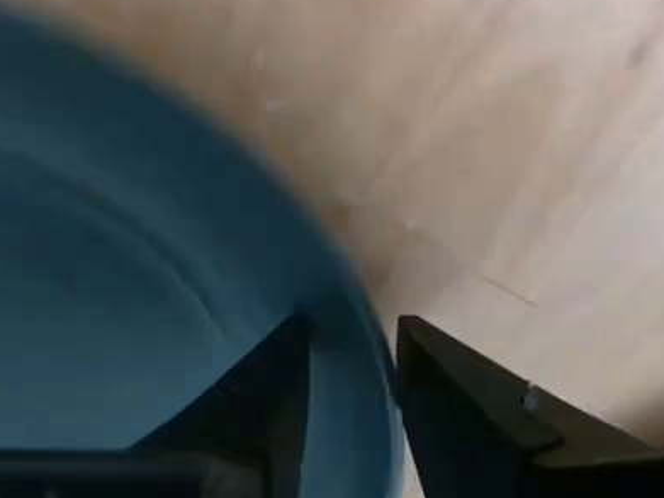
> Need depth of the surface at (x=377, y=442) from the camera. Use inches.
Depth: 5.1 inches.
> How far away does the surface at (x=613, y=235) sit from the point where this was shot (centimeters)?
Somewhere near 10.7 centimeters.
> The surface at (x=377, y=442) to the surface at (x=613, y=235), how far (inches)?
Around 2.7 inches.
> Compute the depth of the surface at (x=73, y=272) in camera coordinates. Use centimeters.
Somewhere near 9.8 centimeters.
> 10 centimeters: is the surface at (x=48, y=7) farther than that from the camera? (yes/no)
no
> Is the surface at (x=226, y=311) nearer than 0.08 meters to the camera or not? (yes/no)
no
